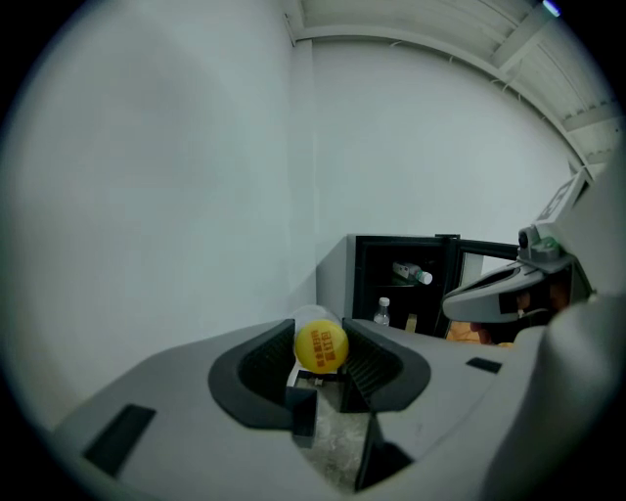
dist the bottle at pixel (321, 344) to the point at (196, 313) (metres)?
0.301 metres
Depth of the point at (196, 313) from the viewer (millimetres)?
241 millimetres
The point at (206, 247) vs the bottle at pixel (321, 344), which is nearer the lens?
The bottle at pixel (321, 344)
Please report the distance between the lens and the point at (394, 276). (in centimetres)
52.7 centimetres
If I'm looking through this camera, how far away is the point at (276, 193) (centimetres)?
63.5 centimetres
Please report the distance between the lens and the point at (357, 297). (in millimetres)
502 millimetres
